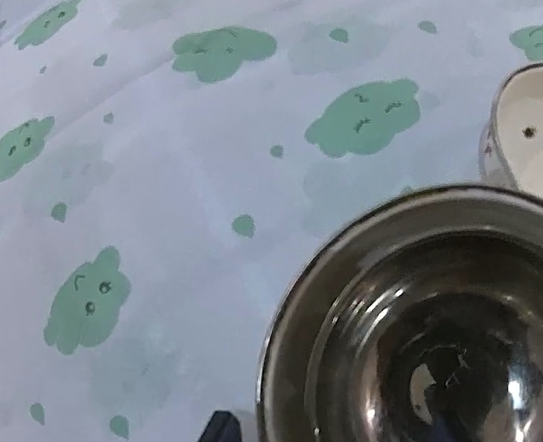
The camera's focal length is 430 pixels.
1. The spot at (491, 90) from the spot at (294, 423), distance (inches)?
9 inches.
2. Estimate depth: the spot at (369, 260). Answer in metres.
0.15 metres.
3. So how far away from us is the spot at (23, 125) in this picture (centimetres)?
27 centimetres.
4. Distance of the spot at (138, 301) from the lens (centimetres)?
22 centimetres.
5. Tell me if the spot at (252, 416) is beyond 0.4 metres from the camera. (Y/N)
N.
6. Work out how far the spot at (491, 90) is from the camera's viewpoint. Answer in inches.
9 inches.
